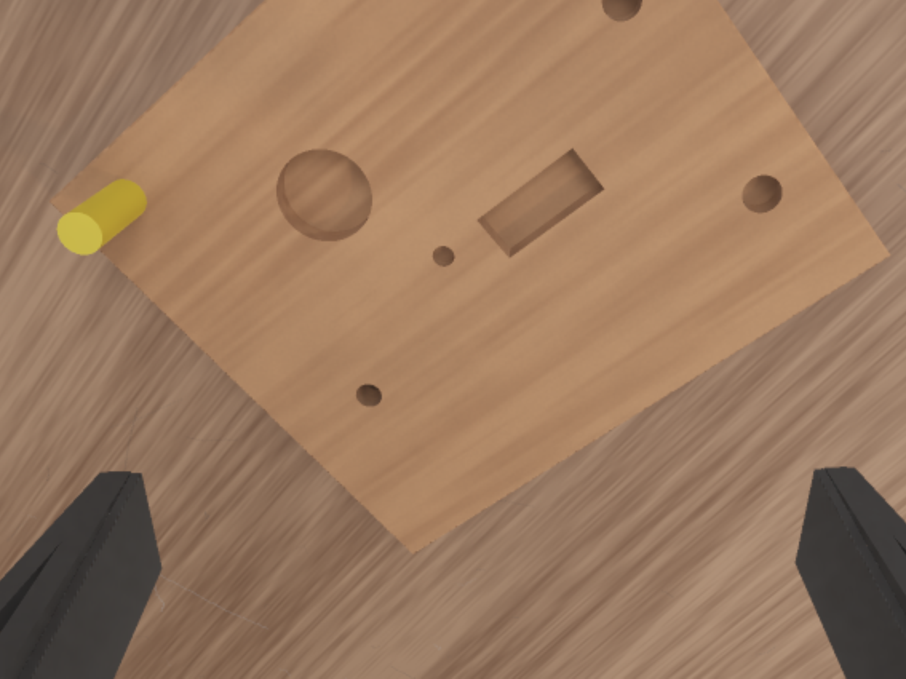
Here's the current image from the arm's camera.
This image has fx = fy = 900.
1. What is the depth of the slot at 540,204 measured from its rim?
5 millimeters
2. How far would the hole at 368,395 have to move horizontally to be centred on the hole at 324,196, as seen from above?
46 millimeters
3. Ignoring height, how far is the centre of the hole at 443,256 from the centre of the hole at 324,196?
26 millimeters
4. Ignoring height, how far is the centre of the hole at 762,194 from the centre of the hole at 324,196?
85 millimeters
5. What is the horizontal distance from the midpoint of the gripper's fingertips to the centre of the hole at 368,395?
47 millimeters
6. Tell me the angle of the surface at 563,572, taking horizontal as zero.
0 deg
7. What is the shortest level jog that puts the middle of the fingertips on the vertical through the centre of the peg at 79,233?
77 millimeters
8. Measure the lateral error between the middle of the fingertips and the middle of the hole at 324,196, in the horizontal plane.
38 millimeters
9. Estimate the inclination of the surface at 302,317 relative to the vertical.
90 deg
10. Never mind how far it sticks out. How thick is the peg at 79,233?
8 millimeters
